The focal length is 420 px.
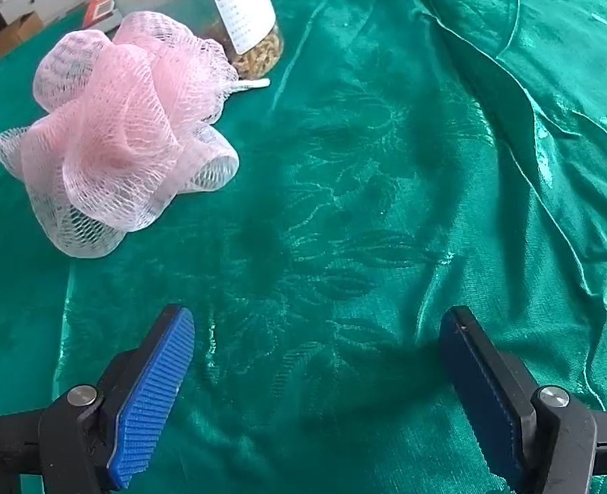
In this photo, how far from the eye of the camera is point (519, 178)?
13.8 centimetres

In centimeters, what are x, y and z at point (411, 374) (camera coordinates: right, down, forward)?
(3.1, 3.8, 11.7)

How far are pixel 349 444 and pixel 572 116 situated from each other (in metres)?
0.156

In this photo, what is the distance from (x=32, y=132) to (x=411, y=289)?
15.0 centimetres

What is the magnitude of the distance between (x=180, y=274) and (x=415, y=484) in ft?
0.369

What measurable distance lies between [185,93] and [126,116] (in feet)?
0.073

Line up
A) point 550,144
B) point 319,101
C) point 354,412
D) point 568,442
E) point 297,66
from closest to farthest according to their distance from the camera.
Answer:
point 568,442 < point 354,412 < point 550,144 < point 319,101 < point 297,66

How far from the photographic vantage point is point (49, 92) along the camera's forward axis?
5.67 inches

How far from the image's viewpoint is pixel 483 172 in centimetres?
14.5

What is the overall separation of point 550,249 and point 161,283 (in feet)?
0.471

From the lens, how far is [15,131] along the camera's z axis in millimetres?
142

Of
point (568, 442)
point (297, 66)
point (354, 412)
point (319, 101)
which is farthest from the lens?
point (297, 66)

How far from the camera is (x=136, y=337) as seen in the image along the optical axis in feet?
0.491

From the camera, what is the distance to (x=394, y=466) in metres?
0.104

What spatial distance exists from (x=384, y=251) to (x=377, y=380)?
0.147ft

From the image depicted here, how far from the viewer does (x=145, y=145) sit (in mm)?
137

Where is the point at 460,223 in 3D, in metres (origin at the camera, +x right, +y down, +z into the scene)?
(0.054, -0.007, 0.138)

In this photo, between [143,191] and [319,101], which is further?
[319,101]

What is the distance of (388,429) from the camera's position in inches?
4.34

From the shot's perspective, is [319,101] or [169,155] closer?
[169,155]

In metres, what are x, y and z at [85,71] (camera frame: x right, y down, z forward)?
(-0.088, -0.068, 0.141)

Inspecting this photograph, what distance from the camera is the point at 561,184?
0.438 ft

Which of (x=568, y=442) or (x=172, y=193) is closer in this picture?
(x=568, y=442)
